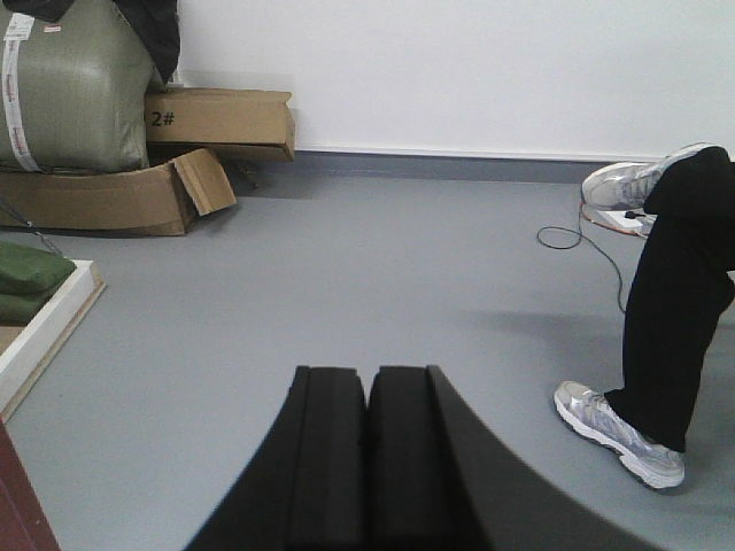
Would you say pixel (411, 21) sits under 1m away from the camera? no
Estimate how far pixel (411, 21) lies from pixel (136, 294) in the physical scene. [meters] Leave out the unit. 1.35
Work out how far pixel (136, 294) is from the camera's viewpoint. [meters] Leave out the unit. 1.69
How far from the camera would you say pixel (21, 138) is? [meters] Leave out the unit. 1.75
